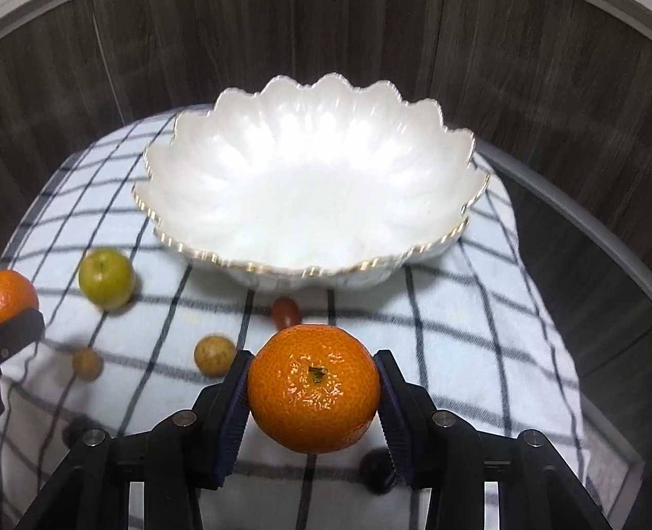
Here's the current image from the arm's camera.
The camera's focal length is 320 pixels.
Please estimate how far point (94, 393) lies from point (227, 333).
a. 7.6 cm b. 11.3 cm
b
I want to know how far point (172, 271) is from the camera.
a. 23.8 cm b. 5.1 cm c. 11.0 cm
a
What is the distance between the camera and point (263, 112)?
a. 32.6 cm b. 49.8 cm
a
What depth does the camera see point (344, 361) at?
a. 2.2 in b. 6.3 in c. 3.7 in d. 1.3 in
c
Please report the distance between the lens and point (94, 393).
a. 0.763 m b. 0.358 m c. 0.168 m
c
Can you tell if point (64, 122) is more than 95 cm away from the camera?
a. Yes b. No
b
